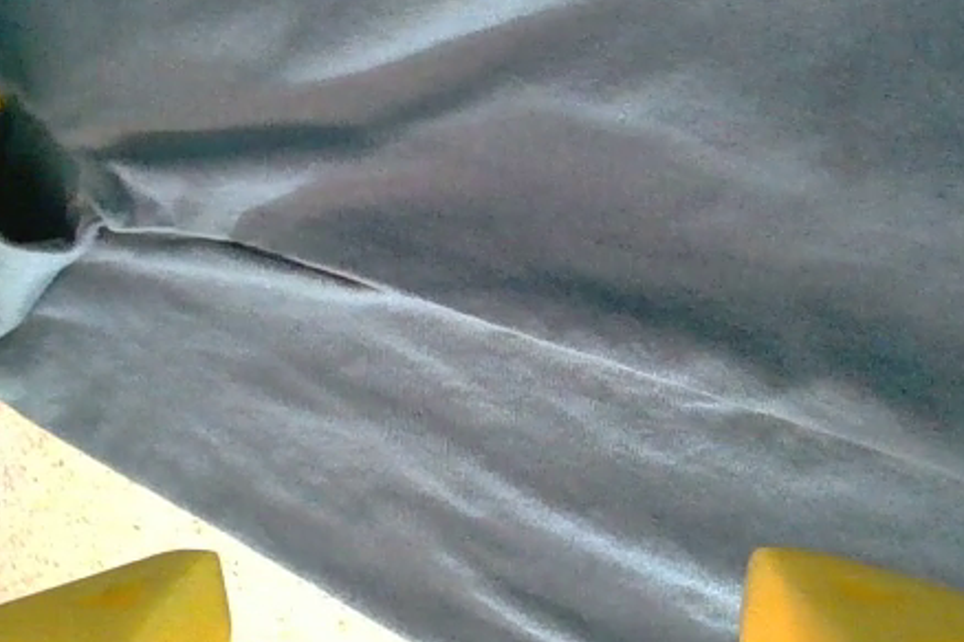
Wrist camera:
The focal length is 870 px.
How far is the grey cloth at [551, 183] from the end of the gripper fingers, in centimeters? Round it. Write numbers in words.
Answer:
Twelve centimetres
